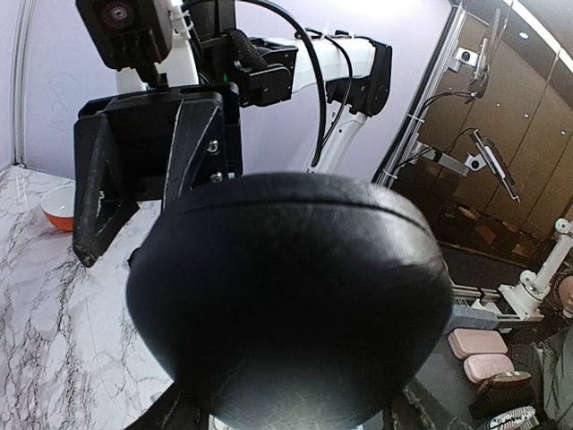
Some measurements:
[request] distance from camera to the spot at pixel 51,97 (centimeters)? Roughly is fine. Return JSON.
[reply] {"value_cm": 56}
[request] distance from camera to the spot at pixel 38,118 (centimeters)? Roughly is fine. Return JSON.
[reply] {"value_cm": 58}
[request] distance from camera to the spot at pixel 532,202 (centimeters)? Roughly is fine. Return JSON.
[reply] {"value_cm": 306}
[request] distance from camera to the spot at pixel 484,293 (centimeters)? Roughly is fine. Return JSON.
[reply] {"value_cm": 76}
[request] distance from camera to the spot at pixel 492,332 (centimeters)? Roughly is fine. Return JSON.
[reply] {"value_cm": 59}
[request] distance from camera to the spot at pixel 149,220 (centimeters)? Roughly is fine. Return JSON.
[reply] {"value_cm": 59}
